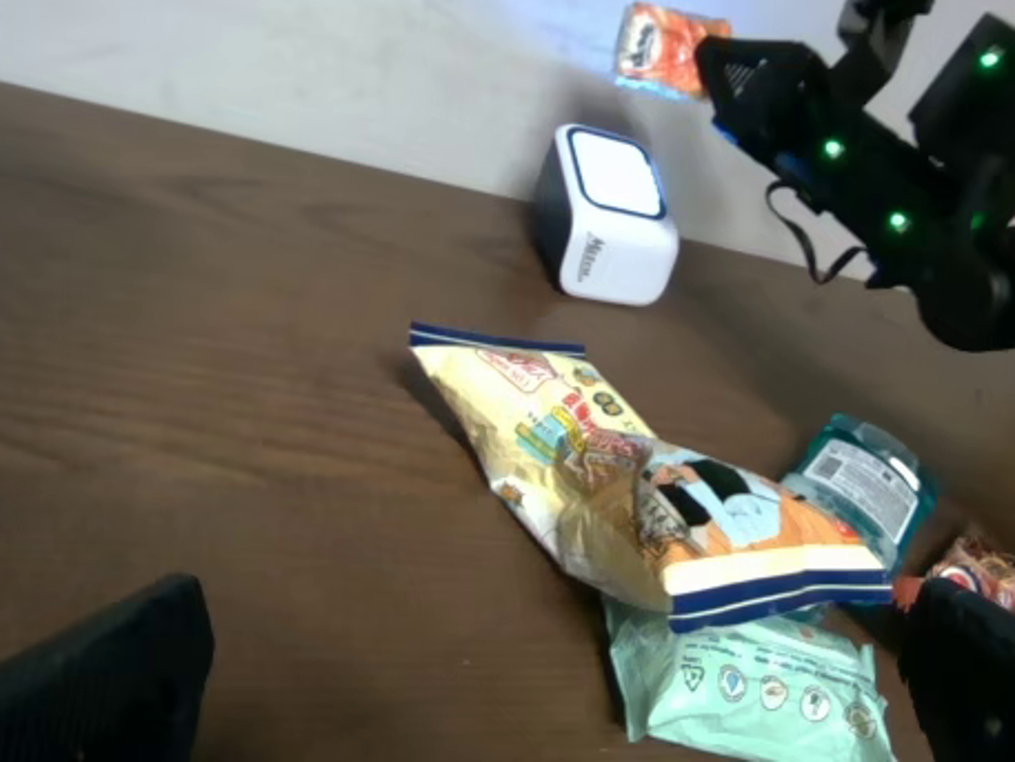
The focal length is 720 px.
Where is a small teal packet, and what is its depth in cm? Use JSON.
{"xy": [756, 692], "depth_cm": 26.1}
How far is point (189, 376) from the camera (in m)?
0.327
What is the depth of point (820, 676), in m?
0.274
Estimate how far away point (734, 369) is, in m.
0.518
